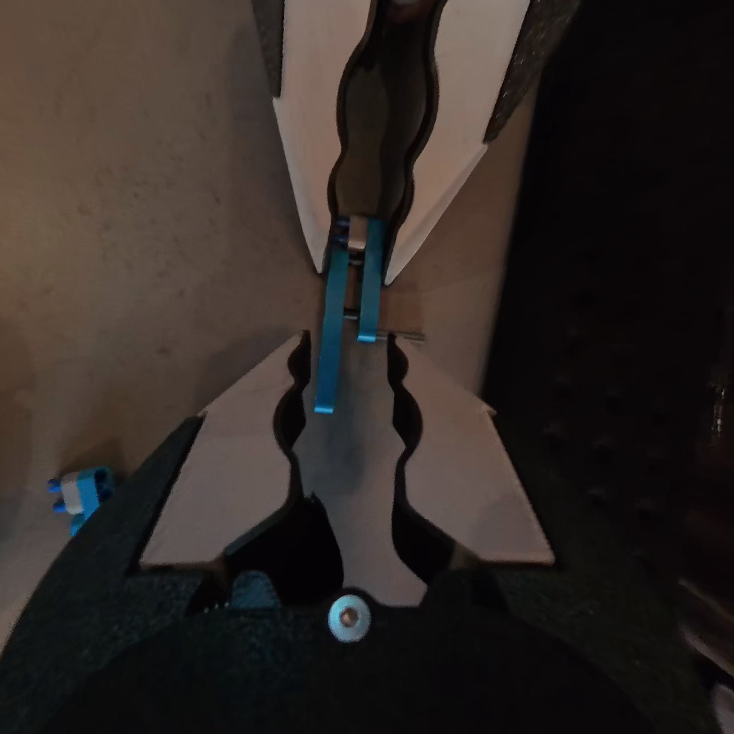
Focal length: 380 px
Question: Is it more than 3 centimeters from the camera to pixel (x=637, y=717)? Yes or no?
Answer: Yes

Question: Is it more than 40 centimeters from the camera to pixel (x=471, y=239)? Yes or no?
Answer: No

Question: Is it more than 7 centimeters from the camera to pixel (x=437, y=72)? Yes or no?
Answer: Yes

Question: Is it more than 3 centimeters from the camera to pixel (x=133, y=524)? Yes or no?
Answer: Yes

